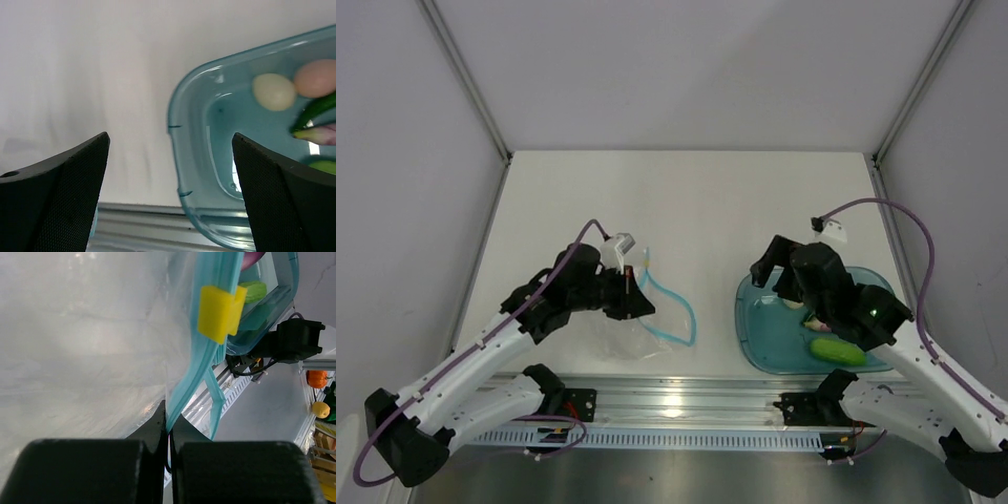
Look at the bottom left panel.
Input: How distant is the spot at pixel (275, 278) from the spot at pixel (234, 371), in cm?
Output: About 31.0 cm
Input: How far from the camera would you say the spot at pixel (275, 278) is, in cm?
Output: About 56.3 cm
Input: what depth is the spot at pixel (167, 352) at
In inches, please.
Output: About 14.4 in
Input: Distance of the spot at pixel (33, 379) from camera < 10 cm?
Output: No
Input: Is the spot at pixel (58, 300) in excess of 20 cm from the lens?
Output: Yes
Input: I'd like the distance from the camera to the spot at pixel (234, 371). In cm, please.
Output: About 47.6 cm
